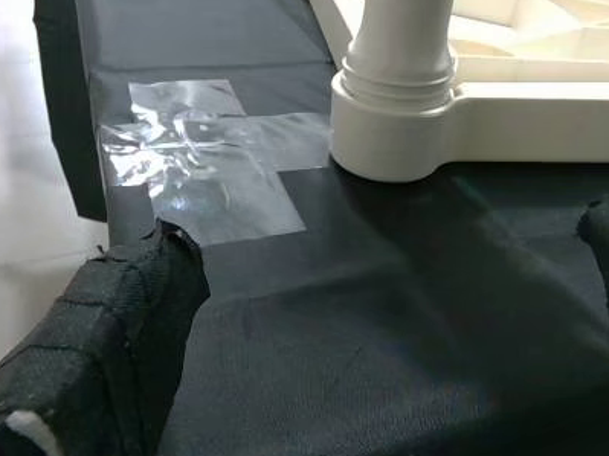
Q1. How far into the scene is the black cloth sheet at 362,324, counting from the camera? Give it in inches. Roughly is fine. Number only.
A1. 7

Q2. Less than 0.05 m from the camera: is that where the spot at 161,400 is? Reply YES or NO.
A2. NO

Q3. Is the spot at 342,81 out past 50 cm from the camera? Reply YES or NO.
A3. NO

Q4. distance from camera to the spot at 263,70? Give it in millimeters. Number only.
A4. 340

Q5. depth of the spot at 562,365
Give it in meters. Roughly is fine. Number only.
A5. 0.18

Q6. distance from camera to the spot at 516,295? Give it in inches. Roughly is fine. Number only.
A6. 8

